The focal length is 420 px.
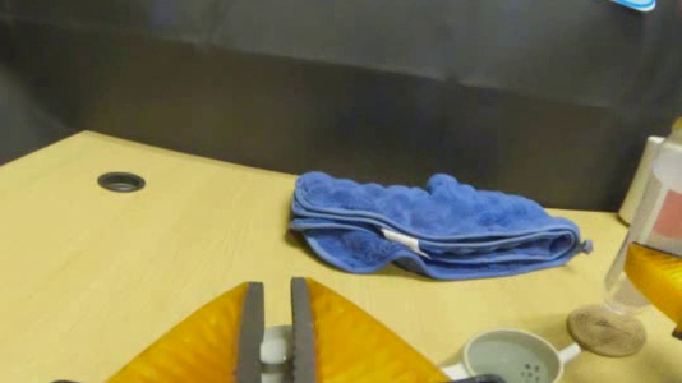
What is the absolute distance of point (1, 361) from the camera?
16.4 centimetres

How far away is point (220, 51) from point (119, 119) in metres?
0.216

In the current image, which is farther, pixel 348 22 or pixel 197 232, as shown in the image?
pixel 348 22

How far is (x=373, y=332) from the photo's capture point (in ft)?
0.384

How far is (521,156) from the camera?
60.3cm

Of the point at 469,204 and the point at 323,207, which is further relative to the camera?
the point at 469,204

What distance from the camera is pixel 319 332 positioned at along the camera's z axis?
11.5 cm

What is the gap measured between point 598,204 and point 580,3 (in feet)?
1.289

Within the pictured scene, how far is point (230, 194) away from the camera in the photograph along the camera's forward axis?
51.6cm

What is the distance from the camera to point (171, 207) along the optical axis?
0.438m

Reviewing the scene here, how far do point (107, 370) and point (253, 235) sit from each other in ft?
0.797

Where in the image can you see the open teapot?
(514, 363)

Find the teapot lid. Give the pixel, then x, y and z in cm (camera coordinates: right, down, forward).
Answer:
[275, 346], at (-1.6, 5.1, 10.9)

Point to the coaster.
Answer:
[607,330]

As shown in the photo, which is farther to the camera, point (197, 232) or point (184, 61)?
point (184, 61)

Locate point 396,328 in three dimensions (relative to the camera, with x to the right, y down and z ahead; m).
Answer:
(0.049, 0.130, 0.321)

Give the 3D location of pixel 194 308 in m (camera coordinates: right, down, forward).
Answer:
(-0.106, 0.106, 0.289)

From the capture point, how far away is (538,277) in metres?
0.433

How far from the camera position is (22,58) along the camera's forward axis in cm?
47.7

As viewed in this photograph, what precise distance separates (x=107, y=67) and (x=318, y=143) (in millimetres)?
348
